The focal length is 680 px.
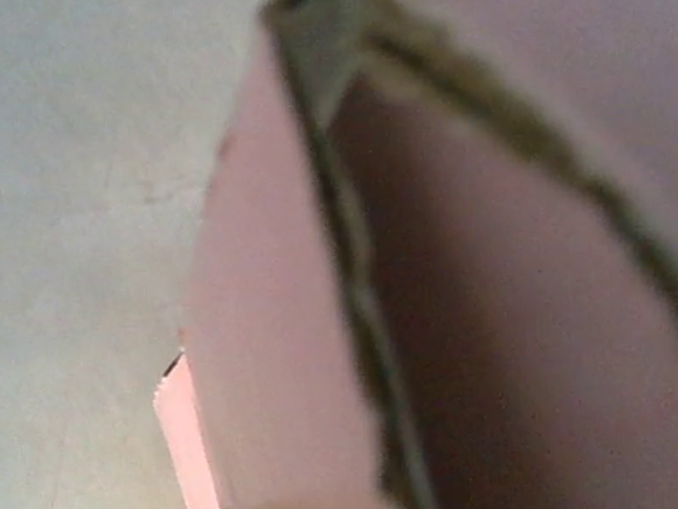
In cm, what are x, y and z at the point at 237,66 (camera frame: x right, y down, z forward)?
(-2.7, -4.9, 18.1)

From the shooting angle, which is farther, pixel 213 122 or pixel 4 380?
pixel 213 122

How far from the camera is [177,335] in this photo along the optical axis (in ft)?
0.55

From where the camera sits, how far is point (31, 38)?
16.3cm

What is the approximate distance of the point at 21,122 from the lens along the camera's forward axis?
160 millimetres

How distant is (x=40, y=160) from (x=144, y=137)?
0.03m

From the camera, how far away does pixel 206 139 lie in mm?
176

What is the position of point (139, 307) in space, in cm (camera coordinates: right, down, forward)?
(-5.0, 1.3, 16.7)

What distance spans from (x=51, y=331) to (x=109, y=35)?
0.08 metres

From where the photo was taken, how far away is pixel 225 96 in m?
0.18

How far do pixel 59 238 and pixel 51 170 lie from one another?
17mm

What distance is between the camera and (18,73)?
6.34 inches

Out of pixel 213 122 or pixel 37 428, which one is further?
pixel 213 122

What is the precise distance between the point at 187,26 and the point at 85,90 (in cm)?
3.2

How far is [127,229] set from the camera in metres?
0.17

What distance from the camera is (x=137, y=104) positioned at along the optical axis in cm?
17.0

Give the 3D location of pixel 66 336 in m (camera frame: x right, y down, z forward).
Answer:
(-0.067, 0.020, 0.160)

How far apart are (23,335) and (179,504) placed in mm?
58

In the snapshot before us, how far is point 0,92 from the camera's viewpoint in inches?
6.27
